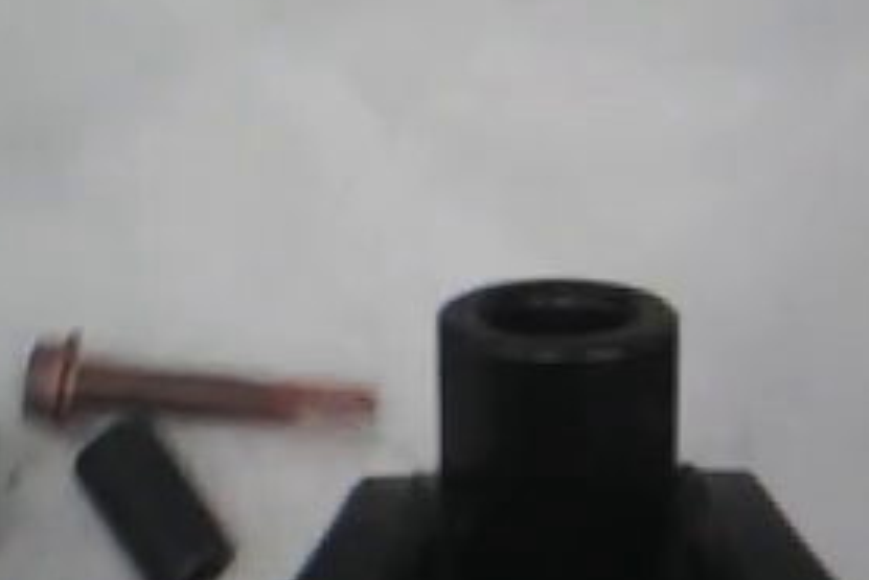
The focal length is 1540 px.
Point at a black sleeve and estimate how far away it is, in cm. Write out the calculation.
Position in the image: (556, 384)
Endpoints: (447, 536), (676, 536)
Span in pixels = 676 − 447 = 229 px
Actual span ≈ 1.6 cm
Depth = focal length × actual span ÷ span in pixels = 1540 × 1.6 ÷ 229 = 10.8 cm
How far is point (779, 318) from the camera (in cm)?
46.3
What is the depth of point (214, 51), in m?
0.467
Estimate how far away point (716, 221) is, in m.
0.484
